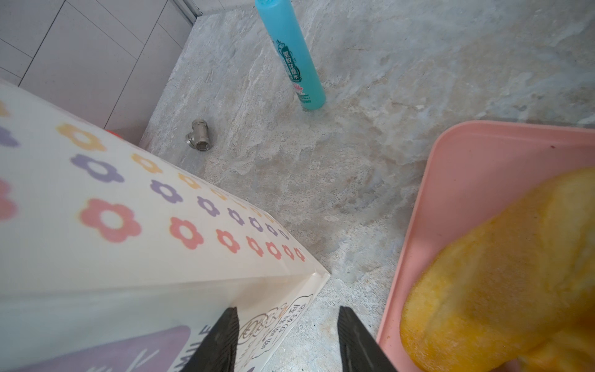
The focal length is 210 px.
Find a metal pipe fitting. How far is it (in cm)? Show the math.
Location: (200, 139)
Edge pixels: (185, 138), (208, 133)
Size in the image = √((208 - 185)² + (138 - 133)²) = 24 px
Actual size ≈ 4.0 cm
Distance from the camera = focal length × actual size / size in the image = 210 × 4.0 / 24 = 35.0 cm
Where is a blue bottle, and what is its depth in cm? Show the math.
Location: (296, 64)
Edge pixels: (280, 57), (306, 46)
Size in the image = √((306 - 280)² + (57 - 46)²) = 28 px
Actual size ≈ 2.9 cm
Distance from the camera = focal length × actual size / size in the image = 210 × 2.9 / 28 = 21.8 cm
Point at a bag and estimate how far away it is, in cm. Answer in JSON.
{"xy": [128, 225], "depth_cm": 7.2}
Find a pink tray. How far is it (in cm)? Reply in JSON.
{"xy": [467, 168], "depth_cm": 20.0}
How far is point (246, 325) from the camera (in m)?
0.117
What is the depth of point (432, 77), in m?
0.237
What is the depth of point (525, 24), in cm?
21.3
